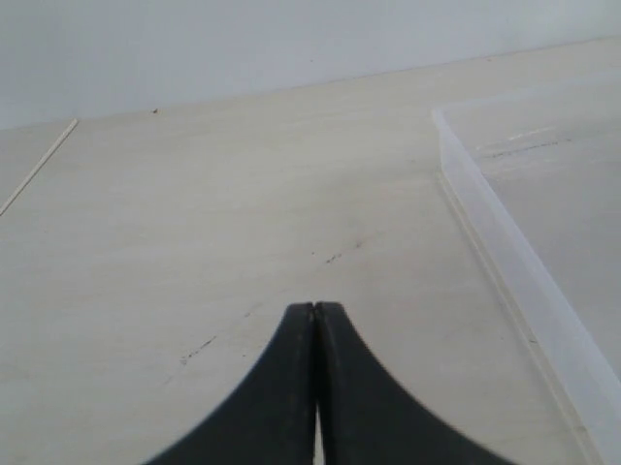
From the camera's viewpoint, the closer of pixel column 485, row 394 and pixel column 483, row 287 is pixel column 485, row 394.
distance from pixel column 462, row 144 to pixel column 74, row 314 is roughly 0.33m
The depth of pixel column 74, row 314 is 0.37m.
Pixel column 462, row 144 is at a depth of 0.38m.
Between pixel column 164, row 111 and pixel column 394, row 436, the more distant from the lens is pixel column 164, row 111.
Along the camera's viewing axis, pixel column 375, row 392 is 0.08m out.
